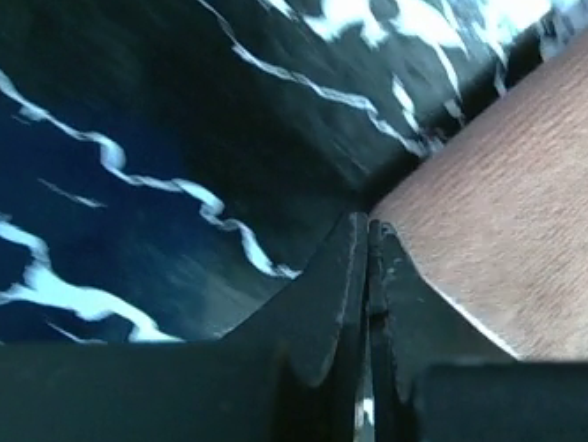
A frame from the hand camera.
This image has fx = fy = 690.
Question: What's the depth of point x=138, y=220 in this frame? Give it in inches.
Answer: 6.4 in from the camera.

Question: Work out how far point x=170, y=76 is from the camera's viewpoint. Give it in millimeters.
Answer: Point x=170, y=76 sits about 145 mm away.

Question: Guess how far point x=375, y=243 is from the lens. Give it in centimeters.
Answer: Depth: 13.2 cm.

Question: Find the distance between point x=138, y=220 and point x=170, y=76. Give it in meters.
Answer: Close to 0.035 m.

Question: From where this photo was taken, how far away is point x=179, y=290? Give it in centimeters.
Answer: 17.2 cm from the camera.

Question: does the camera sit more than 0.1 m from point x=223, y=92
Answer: yes

